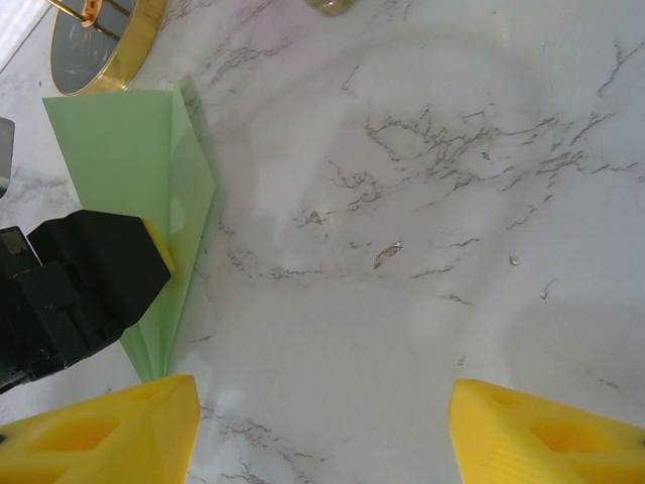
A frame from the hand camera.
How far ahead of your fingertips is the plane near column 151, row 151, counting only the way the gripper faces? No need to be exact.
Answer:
Estimated 0.18 metres.
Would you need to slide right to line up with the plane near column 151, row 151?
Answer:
nope
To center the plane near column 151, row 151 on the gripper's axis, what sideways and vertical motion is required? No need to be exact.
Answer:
Shift 0.11 metres to the left and 0.02 metres up.
